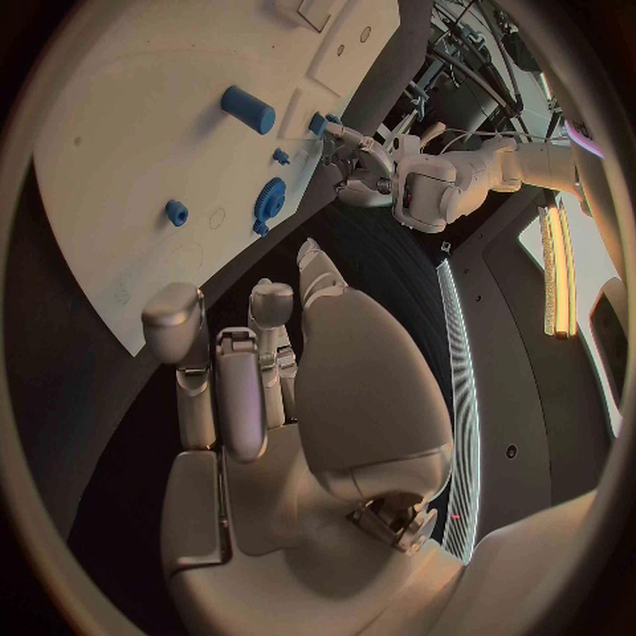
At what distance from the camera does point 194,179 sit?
0.105 meters

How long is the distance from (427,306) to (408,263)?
0.445 meters

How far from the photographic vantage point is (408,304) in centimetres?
138.7

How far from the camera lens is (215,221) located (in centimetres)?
17.4

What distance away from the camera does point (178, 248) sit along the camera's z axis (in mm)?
141

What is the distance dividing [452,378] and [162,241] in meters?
1.975

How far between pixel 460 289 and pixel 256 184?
9.069ft

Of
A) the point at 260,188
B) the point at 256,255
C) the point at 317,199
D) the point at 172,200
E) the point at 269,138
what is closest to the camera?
the point at 172,200

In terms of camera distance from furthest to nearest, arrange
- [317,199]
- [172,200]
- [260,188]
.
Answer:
[317,199] → [260,188] → [172,200]

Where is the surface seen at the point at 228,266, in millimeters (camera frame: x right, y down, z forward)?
(-148, -70, 288)

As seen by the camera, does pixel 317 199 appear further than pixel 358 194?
Yes

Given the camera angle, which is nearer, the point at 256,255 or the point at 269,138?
the point at 269,138

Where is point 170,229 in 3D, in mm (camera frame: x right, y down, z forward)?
(-113, -55, 108)

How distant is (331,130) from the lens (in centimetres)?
20.8

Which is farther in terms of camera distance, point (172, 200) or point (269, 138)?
point (269, 138)

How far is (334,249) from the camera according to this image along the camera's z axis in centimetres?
112.0

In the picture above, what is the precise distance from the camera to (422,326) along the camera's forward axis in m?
1.372

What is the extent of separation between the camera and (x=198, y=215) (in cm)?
13.3

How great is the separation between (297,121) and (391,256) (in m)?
1.638

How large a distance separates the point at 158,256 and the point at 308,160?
271mm

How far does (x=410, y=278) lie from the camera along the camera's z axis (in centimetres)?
161.9

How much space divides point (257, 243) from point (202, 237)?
0.183m

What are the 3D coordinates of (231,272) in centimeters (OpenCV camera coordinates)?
(-15.2, -6.7, 30.8)
